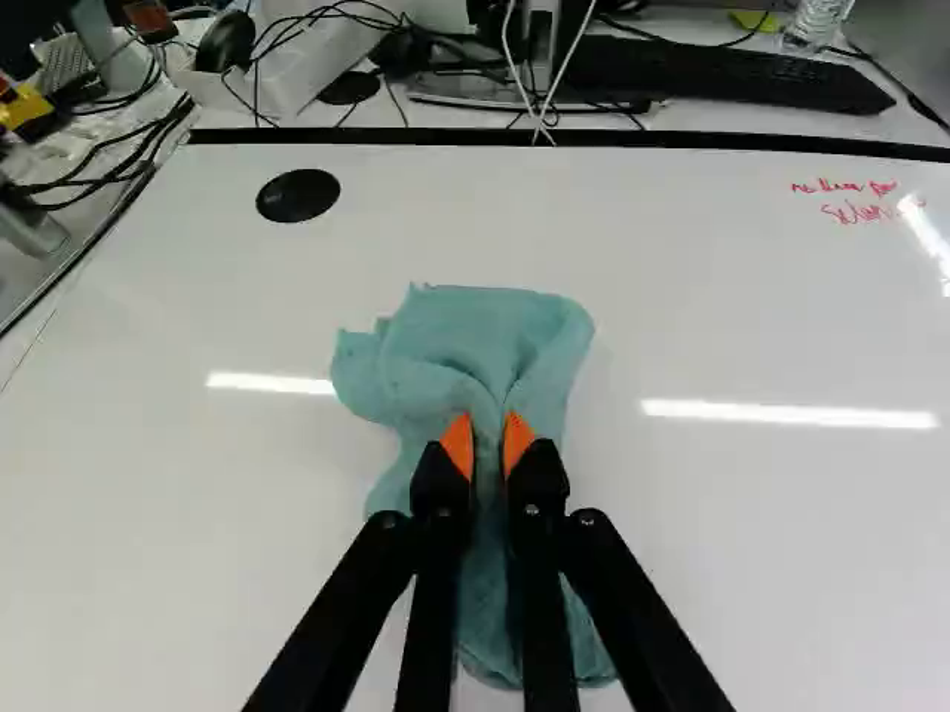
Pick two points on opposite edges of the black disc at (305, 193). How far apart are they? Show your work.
Real span ≈ 8.7 cm
Edge pixels: (258, 206), (338, 185)
Span in the image = √((338 − 258)² + (206 − 185)²) = 83 px
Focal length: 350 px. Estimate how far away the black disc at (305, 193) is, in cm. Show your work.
Distance = focal length × real span ÷ span in the image = 350 × 8.7 ÷ 83 = 36.7 cm
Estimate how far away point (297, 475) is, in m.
0.244
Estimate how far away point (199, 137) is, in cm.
44.7
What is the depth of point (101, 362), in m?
0.288
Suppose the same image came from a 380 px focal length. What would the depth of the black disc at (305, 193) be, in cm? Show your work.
Distance = focal length × real span ÷ span in the image = 380 × 8.7 ÷ 83 = 39.8 cm
